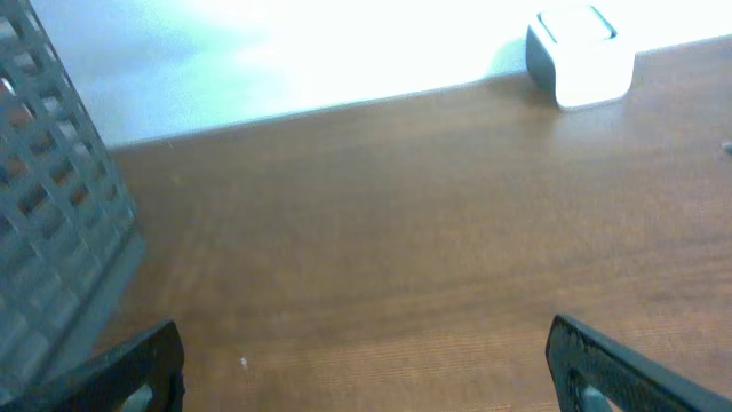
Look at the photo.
How should I move, left or right, to get my gripper in line with the grey perforated bin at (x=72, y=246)? -> left
Along the approach axis, how far is the grey perforated bin ahead of the jaws (cm)? Roughly is fine. -> 17
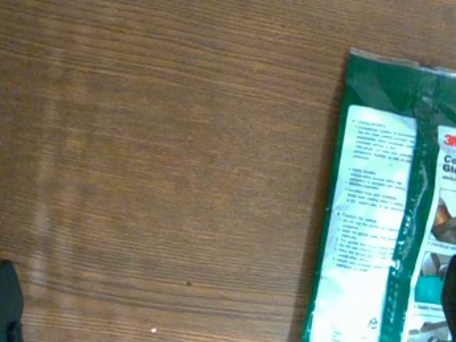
How should I move, left or right, to get my gripper in line with the packet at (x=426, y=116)? -> right
Along the approach axis, how far is the packet ahead of the jaws (cm)? Roughly is fine. -> 23
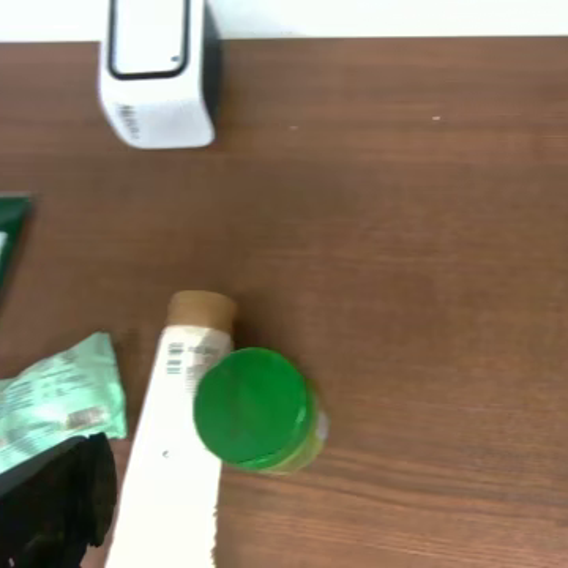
How should I move, left or right, to get my gripper in line with the green-lidded jar? -> left
Along the approach axis, how far is the green-lidded jar ahead of the jaws (cm)? Roughly is fine. -> 16
